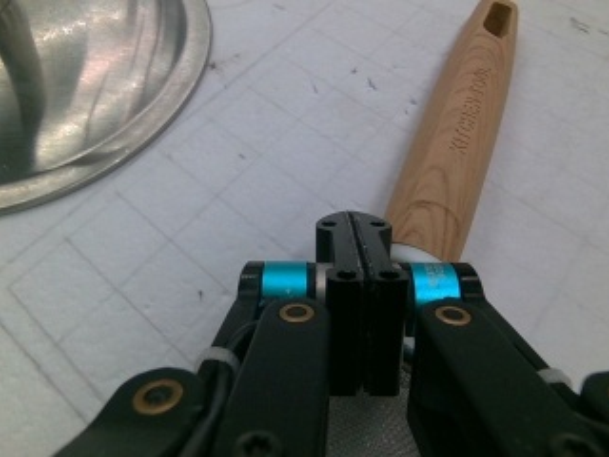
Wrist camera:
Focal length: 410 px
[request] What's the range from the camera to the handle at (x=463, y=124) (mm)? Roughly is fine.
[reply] 120 millimetres
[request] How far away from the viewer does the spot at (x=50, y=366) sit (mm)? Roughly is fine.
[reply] 107 millimetres
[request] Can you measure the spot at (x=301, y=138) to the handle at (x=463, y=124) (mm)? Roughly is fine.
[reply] 52 millimetres
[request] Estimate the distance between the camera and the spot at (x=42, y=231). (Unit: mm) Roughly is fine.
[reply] 125 millimetres
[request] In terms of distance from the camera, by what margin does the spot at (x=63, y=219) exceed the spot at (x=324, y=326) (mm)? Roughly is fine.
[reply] 64 millimetres
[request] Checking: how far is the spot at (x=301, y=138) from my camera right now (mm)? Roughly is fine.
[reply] 140 millimetres
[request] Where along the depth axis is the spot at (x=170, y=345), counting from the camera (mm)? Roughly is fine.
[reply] 109 millimetres
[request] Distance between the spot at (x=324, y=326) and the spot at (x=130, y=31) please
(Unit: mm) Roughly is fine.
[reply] 151 millimetres
